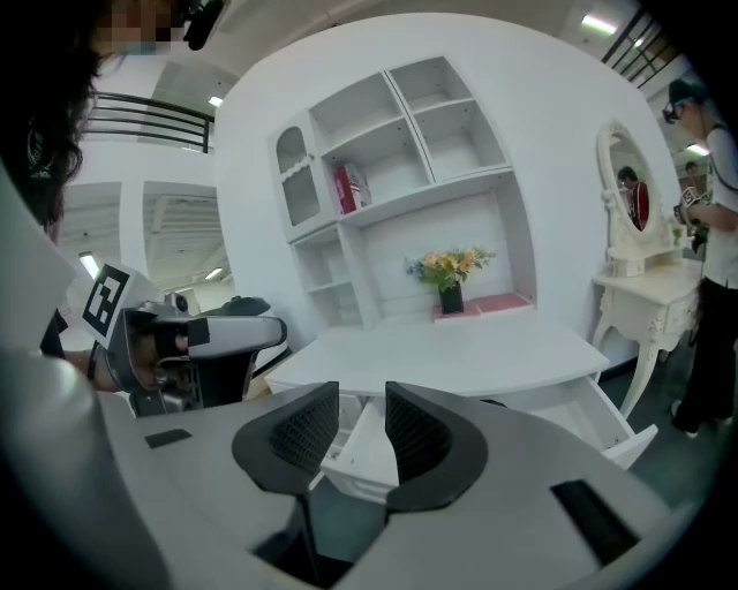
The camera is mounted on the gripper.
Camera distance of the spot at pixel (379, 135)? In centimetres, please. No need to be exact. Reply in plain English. The camera is separated from the spot at pixel (379, 135) by 58cm.
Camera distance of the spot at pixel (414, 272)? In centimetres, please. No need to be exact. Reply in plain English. The camera is separated from the spot at pixel (414, 272) by 80cm.
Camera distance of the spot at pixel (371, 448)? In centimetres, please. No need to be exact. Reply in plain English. The camera is separated from the spot at pixel (371, 448) by 34cm.
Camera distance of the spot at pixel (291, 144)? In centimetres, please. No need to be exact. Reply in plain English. The camera is separated from the spot at pixel (291, 144) by 66cm.
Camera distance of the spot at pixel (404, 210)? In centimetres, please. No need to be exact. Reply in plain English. The camera is separated from the spot at pixel (404, 210) by 76cm.
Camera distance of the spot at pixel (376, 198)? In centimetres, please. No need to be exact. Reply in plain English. The camera is separated from the spot at pixel (376, 198) by 83cm.
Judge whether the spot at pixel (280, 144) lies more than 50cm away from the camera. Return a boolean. True
